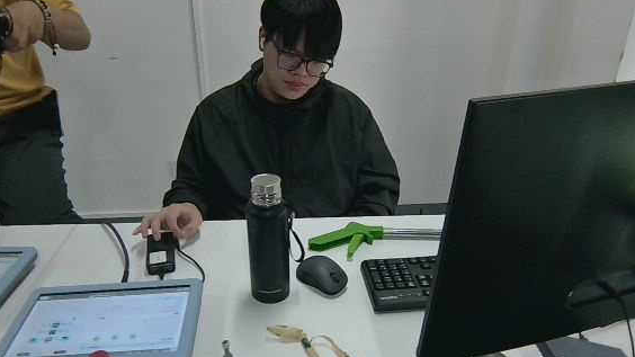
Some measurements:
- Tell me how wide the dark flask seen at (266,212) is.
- 7 cm
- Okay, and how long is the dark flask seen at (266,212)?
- 22 cm
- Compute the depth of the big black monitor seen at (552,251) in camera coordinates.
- 56 cm
